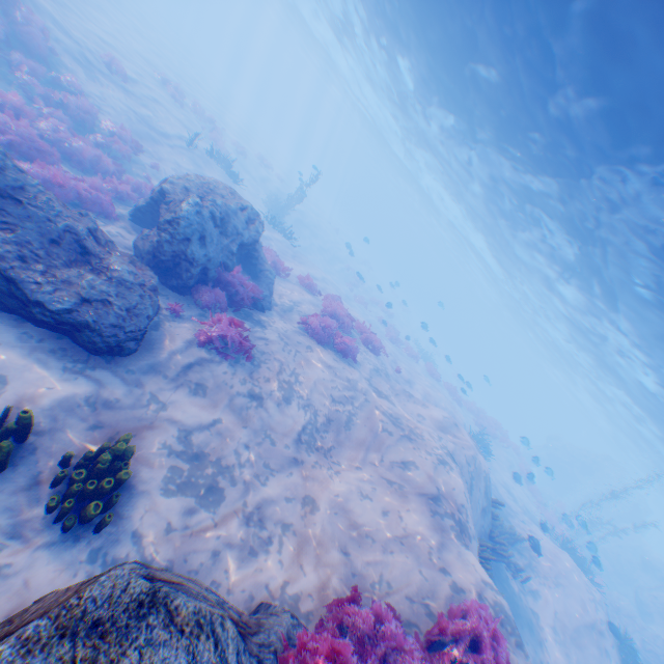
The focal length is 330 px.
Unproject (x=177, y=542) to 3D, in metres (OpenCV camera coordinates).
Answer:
(-2.24, 3.06, 4.83)

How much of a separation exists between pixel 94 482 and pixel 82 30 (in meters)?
23.1

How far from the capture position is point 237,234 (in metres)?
10.3

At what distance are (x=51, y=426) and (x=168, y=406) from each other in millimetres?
1778

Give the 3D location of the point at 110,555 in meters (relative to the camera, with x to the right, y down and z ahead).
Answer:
(-2.85, 2.88, 4.28)

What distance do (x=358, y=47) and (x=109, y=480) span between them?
34.7m

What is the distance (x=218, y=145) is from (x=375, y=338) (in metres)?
19.9

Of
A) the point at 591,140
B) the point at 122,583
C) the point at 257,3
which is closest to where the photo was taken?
the point at 122,583

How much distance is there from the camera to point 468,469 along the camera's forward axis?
11.5m

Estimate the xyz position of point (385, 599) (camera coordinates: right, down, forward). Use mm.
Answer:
(858, 4291, 5332)

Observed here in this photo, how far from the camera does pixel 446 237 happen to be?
5778cm

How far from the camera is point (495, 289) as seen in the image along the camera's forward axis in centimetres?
5081

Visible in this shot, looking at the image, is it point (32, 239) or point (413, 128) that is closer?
point (32, 239)

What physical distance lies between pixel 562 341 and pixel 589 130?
98.5 feet

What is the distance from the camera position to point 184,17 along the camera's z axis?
68.4m

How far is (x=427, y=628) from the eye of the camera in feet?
15.4

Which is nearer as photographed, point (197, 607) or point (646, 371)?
point (197, 607)

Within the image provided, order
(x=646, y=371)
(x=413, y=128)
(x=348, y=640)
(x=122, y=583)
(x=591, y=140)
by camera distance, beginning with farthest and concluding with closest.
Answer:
(x=413, y=128), (x=646, y=371), (x=591, y=140), (x=348, y=640), (x=122, y=583)

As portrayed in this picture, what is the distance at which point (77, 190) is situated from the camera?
358 inches

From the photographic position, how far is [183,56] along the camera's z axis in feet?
120

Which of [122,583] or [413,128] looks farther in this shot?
[413,128]

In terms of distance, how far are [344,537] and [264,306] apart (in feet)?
25.5

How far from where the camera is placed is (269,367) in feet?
28.5
